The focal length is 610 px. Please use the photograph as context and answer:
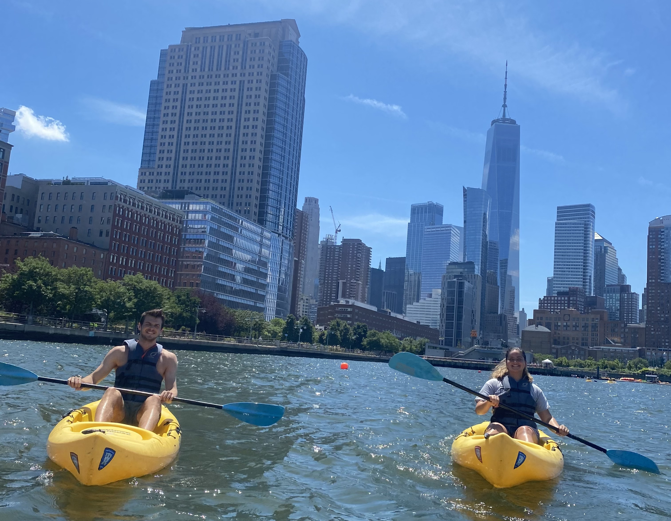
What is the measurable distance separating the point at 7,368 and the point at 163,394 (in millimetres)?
3185

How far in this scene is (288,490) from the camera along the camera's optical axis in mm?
8695

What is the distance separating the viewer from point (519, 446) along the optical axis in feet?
31.5

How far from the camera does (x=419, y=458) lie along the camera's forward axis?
12.0 metres

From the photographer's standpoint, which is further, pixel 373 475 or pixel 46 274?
pixel 46 274

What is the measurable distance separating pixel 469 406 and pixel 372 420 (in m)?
9.65

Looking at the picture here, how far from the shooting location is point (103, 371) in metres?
9.66

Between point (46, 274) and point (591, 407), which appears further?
point (46, 274)

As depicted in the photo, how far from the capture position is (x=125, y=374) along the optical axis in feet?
32.6

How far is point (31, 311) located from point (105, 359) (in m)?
62.1

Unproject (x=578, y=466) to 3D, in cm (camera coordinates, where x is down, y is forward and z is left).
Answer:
(422, 1263, -499)

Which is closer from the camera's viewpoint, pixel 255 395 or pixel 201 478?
pixel 201 478

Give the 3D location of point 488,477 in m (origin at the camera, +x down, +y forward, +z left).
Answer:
(3.47, 9.81, -2.44)

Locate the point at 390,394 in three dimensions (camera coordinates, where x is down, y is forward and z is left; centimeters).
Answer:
(635, 2911, -259)

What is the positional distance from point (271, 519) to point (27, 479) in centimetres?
337

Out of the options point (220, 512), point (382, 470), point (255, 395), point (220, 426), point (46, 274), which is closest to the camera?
point (220, 512)

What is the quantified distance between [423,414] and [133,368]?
12571 millimetres

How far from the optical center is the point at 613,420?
83.0 ft

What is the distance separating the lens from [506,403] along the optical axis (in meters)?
11.1

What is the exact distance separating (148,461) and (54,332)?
5666 cm

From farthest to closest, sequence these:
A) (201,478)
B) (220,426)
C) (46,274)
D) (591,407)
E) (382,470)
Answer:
(46,274)
(591,407)
(220,426)
(382,470)
(201,478)

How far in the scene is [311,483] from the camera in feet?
30.4

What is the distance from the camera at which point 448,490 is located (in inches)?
373
